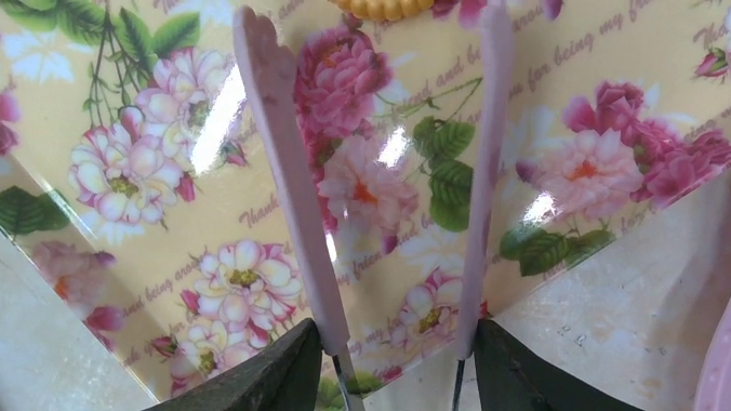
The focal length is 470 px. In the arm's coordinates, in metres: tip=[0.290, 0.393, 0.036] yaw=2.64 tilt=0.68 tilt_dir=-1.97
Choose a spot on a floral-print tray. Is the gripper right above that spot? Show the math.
Floral-print tray: at (110, 164)
Going straight down, the gripper lands at: (403, 315)
Offset right in the picture ≈ -0.100 m
Offset up in the picture ≈ 0.050 m
Picture right, in the arm's axes = (cos(yaw), sin(yaw)) = (cos(2.64), sin(2.64)) = (-0.877, 0.481)
Picture up, in the arm's axes = (-sin(yaw), cos(yaw)) = (-0.481, -0.877)
Move = offset right × picture right + offset up × picture up = -0.100 × (-0.877, 0.481) + 0.050 × (-0.481, -0.877) = (0.064, -0.092) m
Goal = tip + move = (0.290, 0.393) + (0.064, -0.092) = (0.354, 0.301) m
Distance to move = √(0.064² + (-0.092)²) = 0.112 m
Lined up (within 0.02 m)? 0.112 ≥ 0.02, so no
